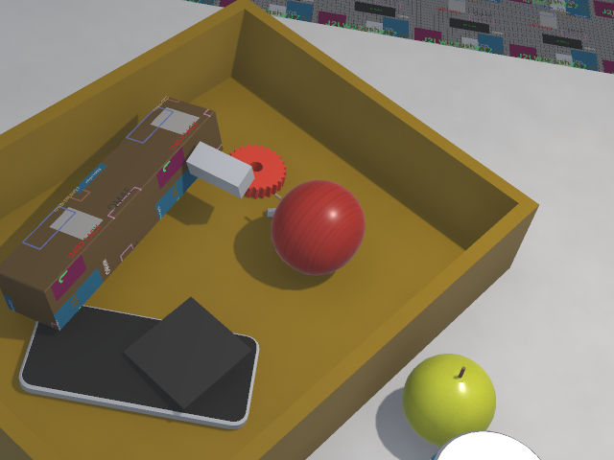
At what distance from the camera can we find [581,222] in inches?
38.02

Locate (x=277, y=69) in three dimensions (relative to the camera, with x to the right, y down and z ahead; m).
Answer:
(-0.024, -0.132, 0.968)

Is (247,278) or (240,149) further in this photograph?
(240,149)

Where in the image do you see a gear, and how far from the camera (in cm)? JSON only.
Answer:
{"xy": [263, 169], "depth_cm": 92.7}

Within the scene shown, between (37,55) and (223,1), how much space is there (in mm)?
1293

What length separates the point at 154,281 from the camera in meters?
0.85

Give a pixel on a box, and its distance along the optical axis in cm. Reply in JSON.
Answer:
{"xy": [106, 215], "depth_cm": 81.2}

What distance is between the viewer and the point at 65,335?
0.80 meters

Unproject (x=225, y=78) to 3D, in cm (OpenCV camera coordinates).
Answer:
(-6.9, -13.0, 100.2)

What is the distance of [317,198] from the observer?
2.741 feet

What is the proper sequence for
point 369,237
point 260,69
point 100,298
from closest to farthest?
point 100,298 < point 369,237 < point 260,69

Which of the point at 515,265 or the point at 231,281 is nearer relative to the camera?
the point at 231,281

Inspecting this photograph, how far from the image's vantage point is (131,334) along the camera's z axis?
2.654 ft

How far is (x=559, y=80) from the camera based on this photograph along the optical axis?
3.547 ft

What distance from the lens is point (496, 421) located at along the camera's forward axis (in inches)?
32.48

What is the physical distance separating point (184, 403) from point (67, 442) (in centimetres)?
7.9

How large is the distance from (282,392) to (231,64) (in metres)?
0.32

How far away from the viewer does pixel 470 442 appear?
26.52 inches
